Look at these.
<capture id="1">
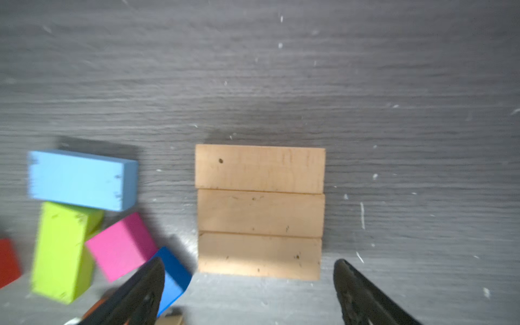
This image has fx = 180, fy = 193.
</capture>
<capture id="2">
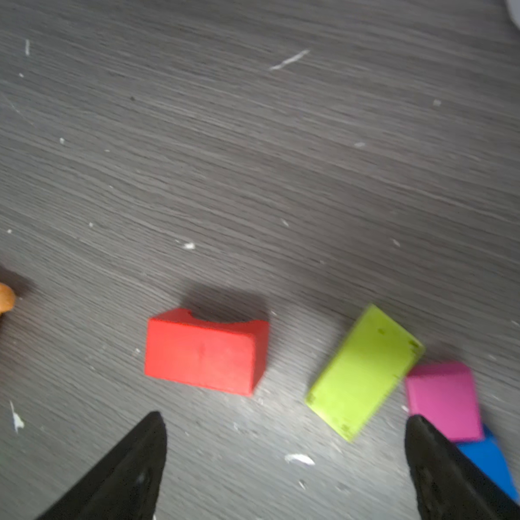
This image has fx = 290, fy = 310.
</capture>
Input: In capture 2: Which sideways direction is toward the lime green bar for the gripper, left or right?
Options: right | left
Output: right
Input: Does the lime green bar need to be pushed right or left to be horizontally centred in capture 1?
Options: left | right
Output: right
